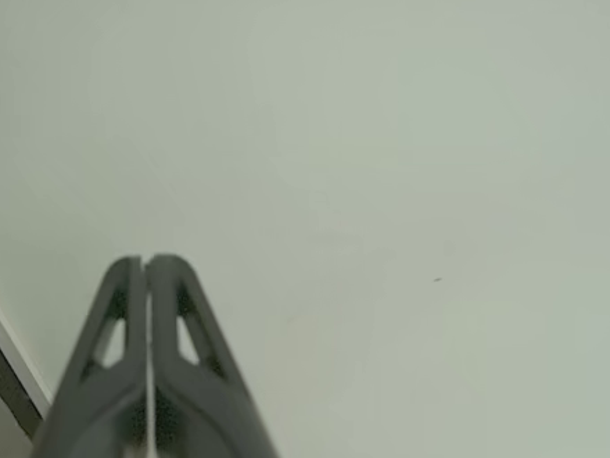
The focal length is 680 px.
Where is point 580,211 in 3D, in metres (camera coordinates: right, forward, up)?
(0.275, 0.784, 0.018)

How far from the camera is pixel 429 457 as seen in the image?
39.89 inches

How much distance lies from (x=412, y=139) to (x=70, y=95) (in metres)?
0.344

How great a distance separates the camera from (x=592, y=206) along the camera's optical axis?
2.560ft

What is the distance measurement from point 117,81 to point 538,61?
0.390 m

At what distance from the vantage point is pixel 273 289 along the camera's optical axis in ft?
2.677

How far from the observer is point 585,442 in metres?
1.004

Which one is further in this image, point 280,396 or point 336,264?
point 280,396

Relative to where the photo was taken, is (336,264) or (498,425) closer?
(336,264)

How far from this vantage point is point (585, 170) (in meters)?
0.754

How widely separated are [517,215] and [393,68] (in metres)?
0.222

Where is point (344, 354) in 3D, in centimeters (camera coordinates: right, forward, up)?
(4.5, 88.6, -15.7)

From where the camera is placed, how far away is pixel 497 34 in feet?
2.166

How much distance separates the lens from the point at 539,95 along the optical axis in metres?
0.701

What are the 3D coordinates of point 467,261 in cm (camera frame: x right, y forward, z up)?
(17.2, 81.0, -3.6)

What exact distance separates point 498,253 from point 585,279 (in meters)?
0.107

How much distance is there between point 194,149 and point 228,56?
10.6 centimetres

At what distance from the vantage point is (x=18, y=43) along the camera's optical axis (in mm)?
609

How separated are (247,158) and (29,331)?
379mm

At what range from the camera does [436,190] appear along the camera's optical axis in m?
0.752
